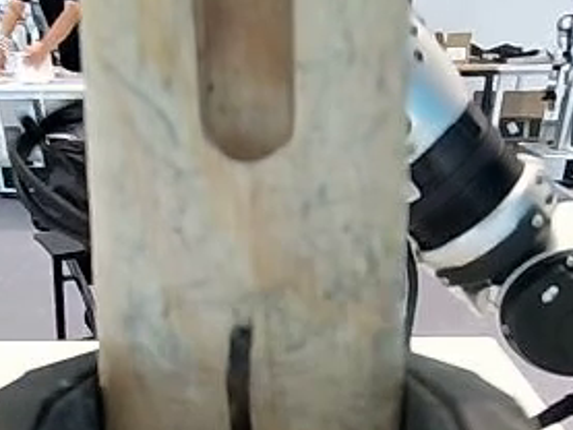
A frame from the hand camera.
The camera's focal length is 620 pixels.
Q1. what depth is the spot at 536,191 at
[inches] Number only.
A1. 12.3

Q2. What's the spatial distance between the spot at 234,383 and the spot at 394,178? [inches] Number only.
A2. 1.3

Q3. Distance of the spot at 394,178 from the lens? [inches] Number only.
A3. 3.1

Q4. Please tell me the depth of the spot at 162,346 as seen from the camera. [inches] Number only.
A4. 3.1

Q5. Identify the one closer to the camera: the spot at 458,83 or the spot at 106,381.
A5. spot at 106,381

